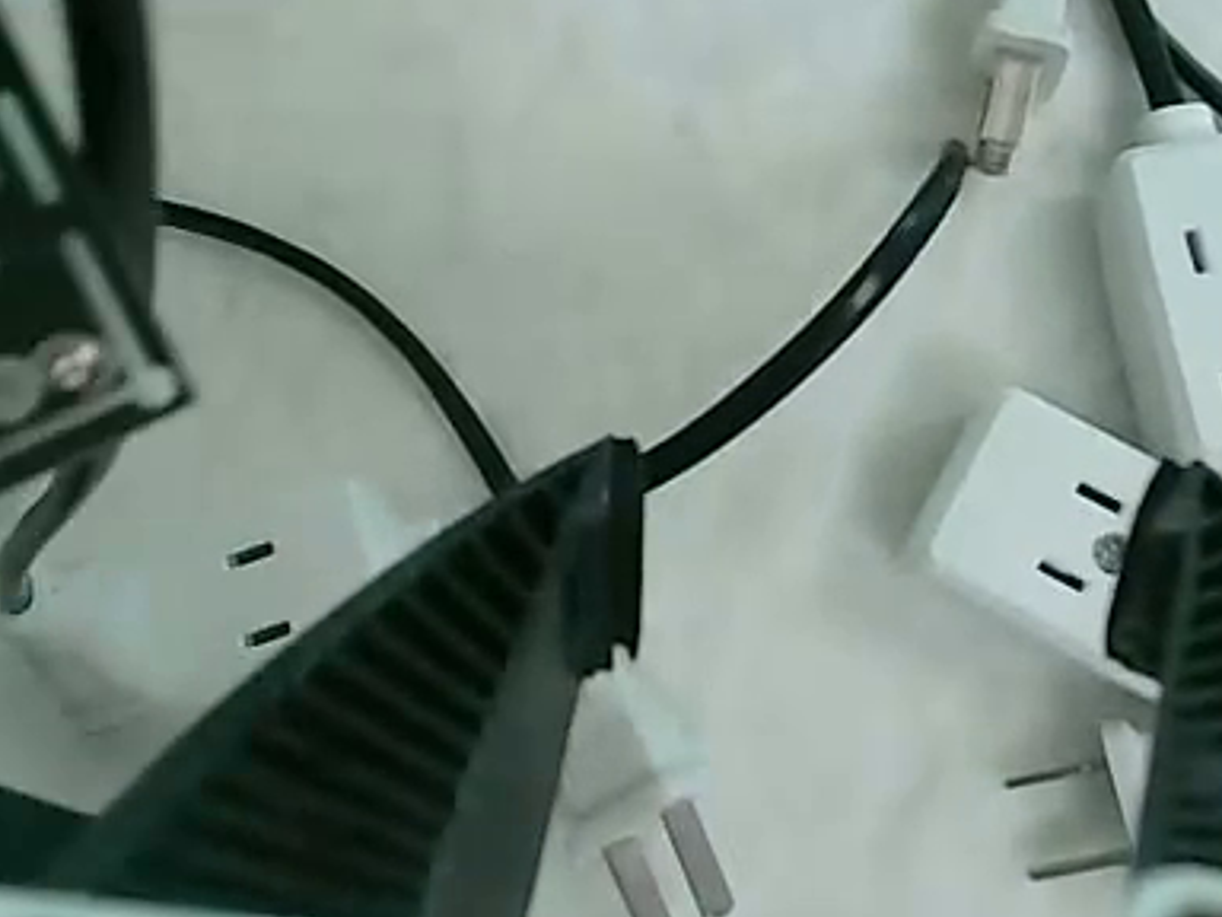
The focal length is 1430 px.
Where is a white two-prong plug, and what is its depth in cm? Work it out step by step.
Pixel: (634, 762)
Edges: (567, 819), (697, 789)
Apparent size = sqrt((697 - 567)^2 + (819 - 789)^2) = 133 px
Real size: about 1.9 cm
Depth = focal length * real size / apparent size = 1430 * 1.9 / 133 = 20.4 cm
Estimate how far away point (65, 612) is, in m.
0.206
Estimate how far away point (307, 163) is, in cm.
23.6
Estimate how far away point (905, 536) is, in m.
0.216
